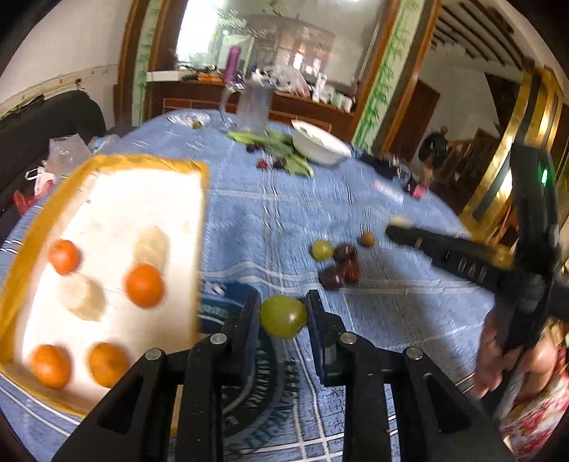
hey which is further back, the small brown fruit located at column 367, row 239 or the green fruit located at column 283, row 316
the small brown fruit
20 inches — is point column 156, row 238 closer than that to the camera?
yes
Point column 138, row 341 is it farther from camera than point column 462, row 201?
no
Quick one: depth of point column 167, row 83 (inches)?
33.9 inches
